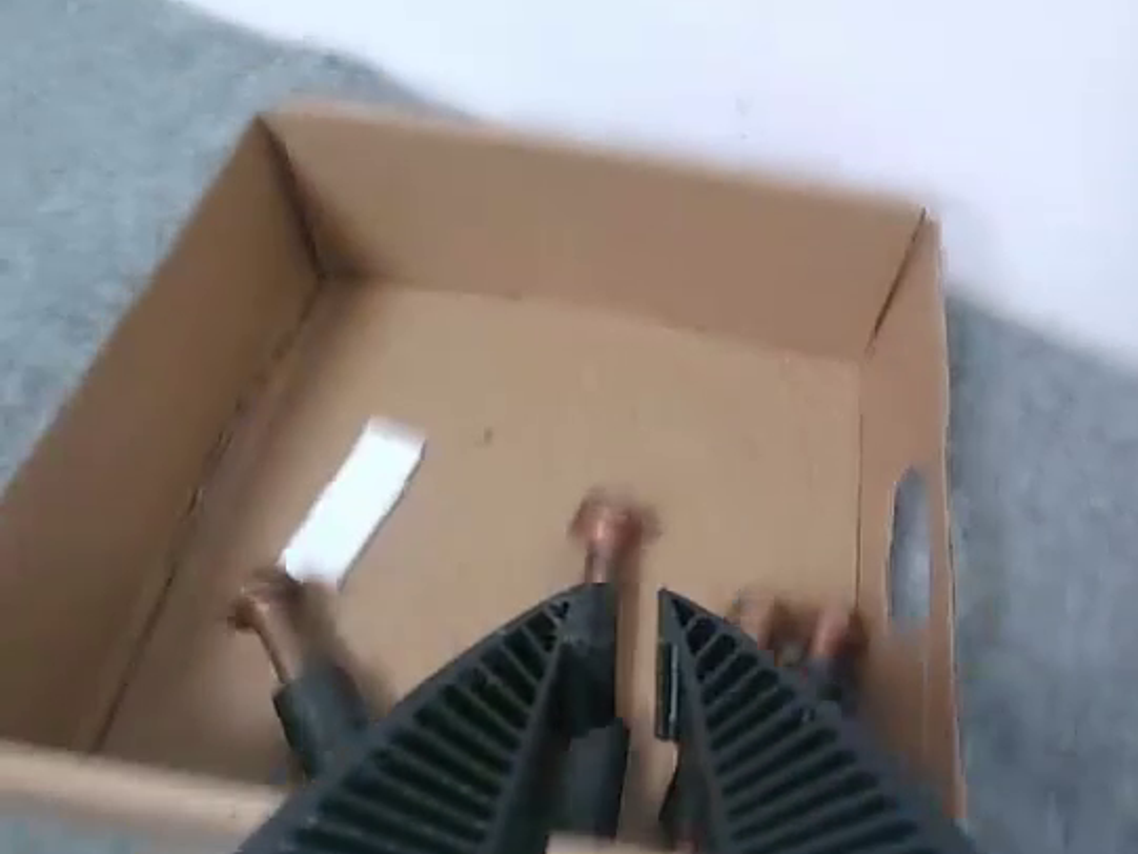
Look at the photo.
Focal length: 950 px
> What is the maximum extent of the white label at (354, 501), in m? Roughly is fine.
roughly 0.05 m
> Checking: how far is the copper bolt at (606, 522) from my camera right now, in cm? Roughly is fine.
roughly 26 cm
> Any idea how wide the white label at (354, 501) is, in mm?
roughly 18 mm
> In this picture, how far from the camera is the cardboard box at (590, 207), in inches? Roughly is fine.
roughly 11 in
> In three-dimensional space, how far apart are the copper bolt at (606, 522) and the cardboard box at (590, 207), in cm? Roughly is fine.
roughly 9 cm
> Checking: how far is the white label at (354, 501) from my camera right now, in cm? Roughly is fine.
roughly 27 cm
